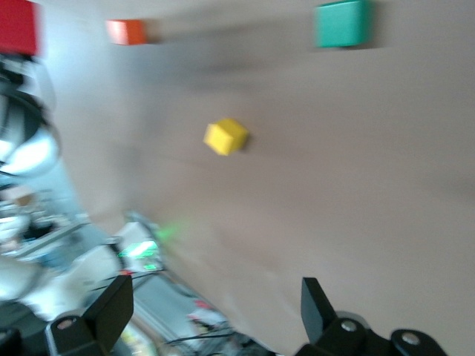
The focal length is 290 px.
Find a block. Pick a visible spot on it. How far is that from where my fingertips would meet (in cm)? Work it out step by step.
Where the fingertips would meet: at (220, 283), depth ≈ 16.4 cm
Block: at (226, 136), depth ≈ 54.4 cm
Ahead = object depth - fingertip depth = 54.4 - 16.4 = 38.0 cm
Right of the fingertips ≈ -1.3 cm
Down from the fingertips ≈ -14.0 cm
Straight-line distance = √(ahead² + right² + down²) = √(38.0² + (-1.3)² + (-14.0)²) = 40.5 cm
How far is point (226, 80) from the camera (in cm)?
55.3
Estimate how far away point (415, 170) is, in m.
0.41
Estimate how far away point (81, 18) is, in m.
0.79
